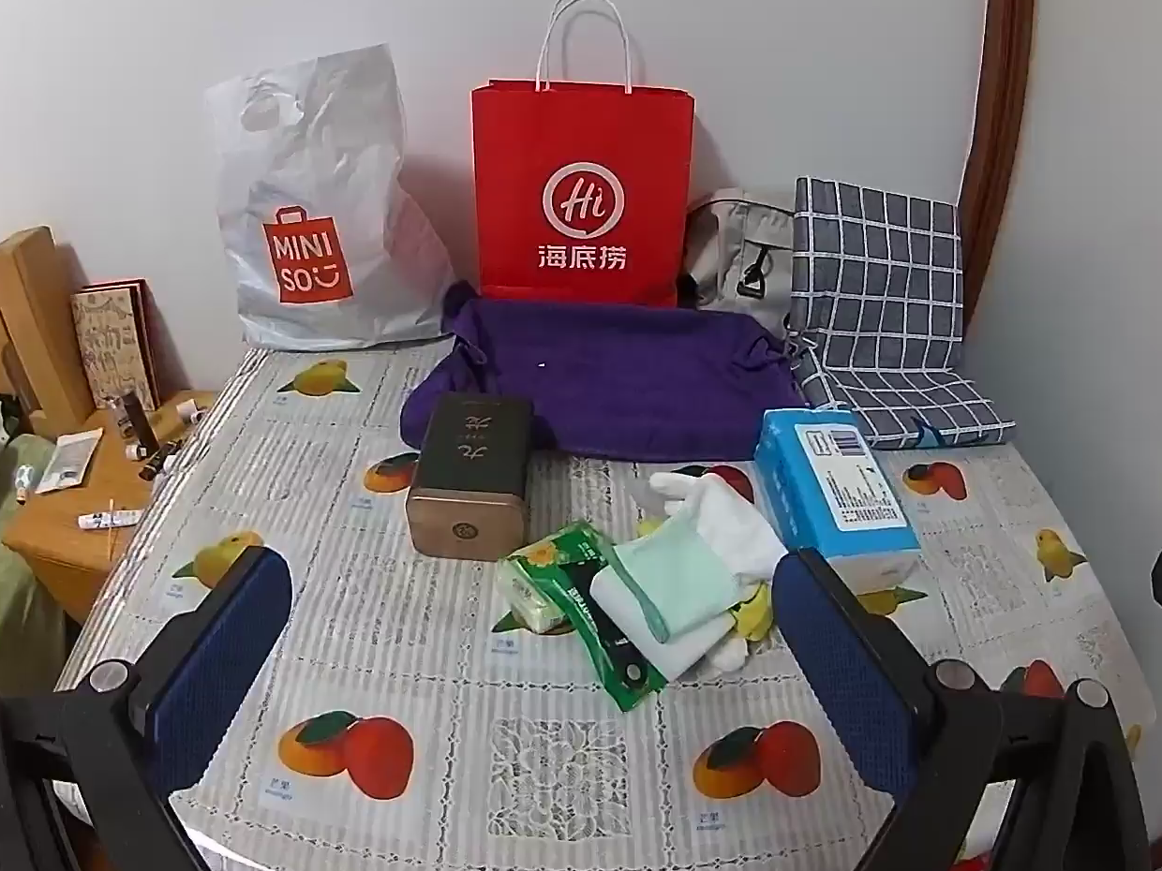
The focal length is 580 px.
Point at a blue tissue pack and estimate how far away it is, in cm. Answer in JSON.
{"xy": [826, 491], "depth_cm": 38.0}
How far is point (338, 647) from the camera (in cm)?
33.6
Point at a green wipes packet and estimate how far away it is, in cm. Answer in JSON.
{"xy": [550, 576], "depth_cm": 35.8}
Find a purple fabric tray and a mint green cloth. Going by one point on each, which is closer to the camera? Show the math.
Purple fabric tray: at (654, 385), depth ~ 57.6 cm
Mint green cloth: at (680, 584), depth ~ 31.4 cm
Comparison: 31.4 < 57.6
Closer: mint green cloth
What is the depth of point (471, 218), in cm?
71.3
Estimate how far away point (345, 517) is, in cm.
43.2
